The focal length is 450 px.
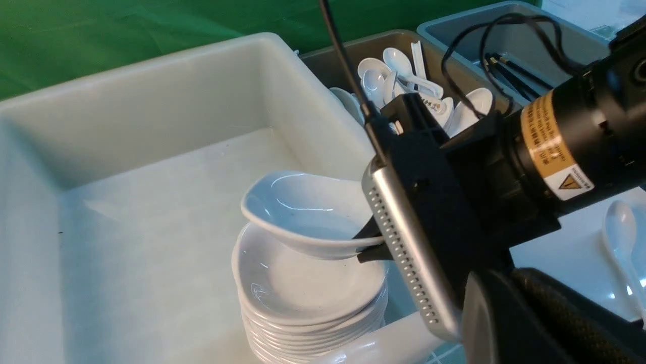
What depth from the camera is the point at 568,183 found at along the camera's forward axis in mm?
204

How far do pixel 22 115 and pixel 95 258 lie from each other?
0.689 feet

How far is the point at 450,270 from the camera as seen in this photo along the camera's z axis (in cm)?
19.8

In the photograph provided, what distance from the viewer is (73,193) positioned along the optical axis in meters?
0.68

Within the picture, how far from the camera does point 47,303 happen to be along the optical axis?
1.675 ft

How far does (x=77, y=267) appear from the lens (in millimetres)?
578

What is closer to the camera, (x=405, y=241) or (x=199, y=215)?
(x=405, y=241)

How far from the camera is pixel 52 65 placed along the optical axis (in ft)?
1.99

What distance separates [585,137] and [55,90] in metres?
0.63

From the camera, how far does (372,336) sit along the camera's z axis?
0.33 meters

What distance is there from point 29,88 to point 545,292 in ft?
2.28

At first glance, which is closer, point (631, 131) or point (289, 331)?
point (631, 131)

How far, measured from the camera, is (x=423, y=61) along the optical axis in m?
0.75

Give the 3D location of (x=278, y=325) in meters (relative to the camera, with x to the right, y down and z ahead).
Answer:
(-0.036, 0.108, 0.359)

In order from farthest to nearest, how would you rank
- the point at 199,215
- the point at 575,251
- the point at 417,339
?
the point at 199,215 > the point at 575,251 > the point at 417,339

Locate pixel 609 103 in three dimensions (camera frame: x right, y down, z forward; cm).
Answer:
(11.6, -3.4, 18.6)

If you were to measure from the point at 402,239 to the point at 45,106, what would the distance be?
0.58m

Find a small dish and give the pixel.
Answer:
(298,207)
